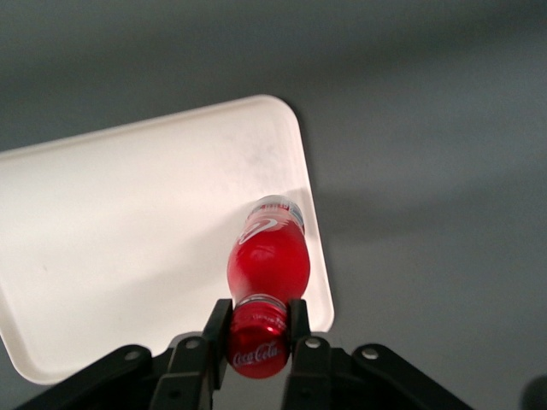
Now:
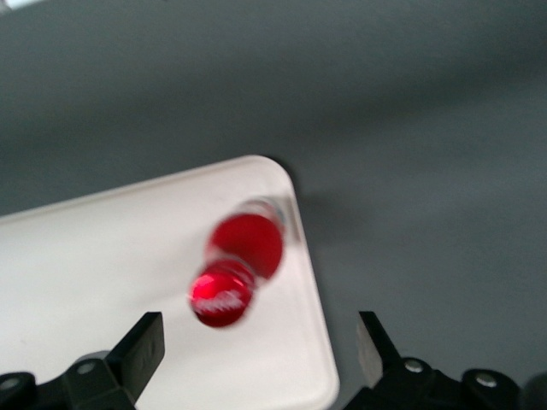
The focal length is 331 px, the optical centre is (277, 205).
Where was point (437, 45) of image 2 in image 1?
out of view
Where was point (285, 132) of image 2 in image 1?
[294, 74]
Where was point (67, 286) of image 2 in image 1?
[82, 218]
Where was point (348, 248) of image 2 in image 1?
[349, 190]
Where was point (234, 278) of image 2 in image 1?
moved
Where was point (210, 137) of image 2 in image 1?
[220, 76]
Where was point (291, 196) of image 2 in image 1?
[297, 137]
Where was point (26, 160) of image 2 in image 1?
[40, 93]
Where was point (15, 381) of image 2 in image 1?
on the gripper
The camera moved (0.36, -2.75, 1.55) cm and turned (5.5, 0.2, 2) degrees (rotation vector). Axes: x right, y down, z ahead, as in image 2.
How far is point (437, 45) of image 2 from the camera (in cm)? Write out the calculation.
Match in image 1: out of view, so can't triangulate
Depth ≈ 30.2 cm
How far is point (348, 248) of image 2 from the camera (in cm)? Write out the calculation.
Match in image 1: (349, 190)
Lens distortion: small
Without the rotation = (349, 190) rotated by (-5.5, -0.2, -2) degrees = (348, 219)
Parallax in y = 219 - 248 = -29 px
Pixels from centre = 219 - 205 = 14 px
Depth = (focal length × move down - pixels from centre × move ahead) / parallax = (331 × (-2.75) - 14 × 1.55) / (-29) = (-910.25 - 21.7) / (-29) = -931.95 / (-29) = 32.1 cm
